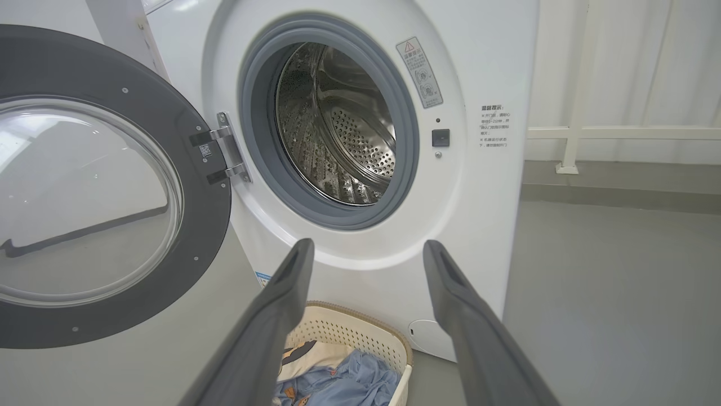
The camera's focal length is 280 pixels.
Prompt: For the door at pixel x=197, y=225 and the white railing at pixel x=619, y=133, which is farther from the camera?
Response: white railing

Prompt: How much is the distance from the white railing at pixel x=619, y=133 to the door at pixel x=197, y=225? (in centimetres) Number only.
Response: 132.8

Prompt: How far into the scene is pixel x=294, y=201, counting from the camera? (in centimetres) Number only.
Response: 55.5

Prompt: What's the depth of pixel x=504, y=74 in this frame? (in centimetres) Number only.
Response: 27.9

Prompt: Pixel x=623, y=165 is how far from the camera? (in centimetres) Number only.
Response: 102.2

Prompt: What distance separates pixel x=623, y=165 from pixel x=400, y=279? (in centimetres) Number only.
Response: 112.0

Prompt: Depth estimate for pixel x=440, y=49, please. (in centimetres) Number only.
Response: 30.6

Prompt: In this image, which is closer: pixel x=629, y=142 or pixel x=417, y=279?
Response: pixel x=417, y=279

